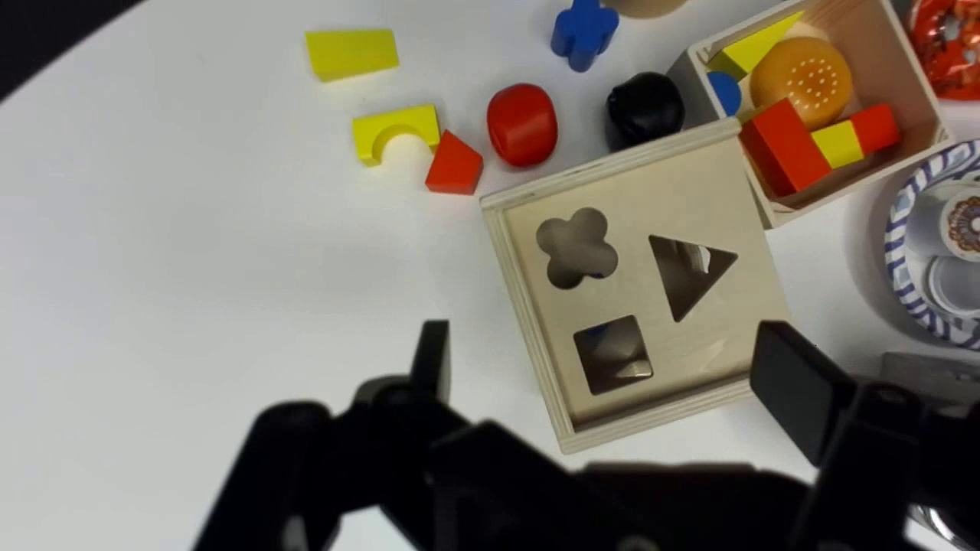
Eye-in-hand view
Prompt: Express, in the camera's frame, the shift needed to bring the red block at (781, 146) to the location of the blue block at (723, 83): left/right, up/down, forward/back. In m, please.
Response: Left 0.035 meters, up 0.047 meters and forward 0.011 meters

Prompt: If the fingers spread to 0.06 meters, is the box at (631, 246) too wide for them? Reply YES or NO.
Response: YES

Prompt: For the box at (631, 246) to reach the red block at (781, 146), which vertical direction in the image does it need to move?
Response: Up

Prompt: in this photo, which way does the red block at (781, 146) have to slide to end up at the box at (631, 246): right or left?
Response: Left

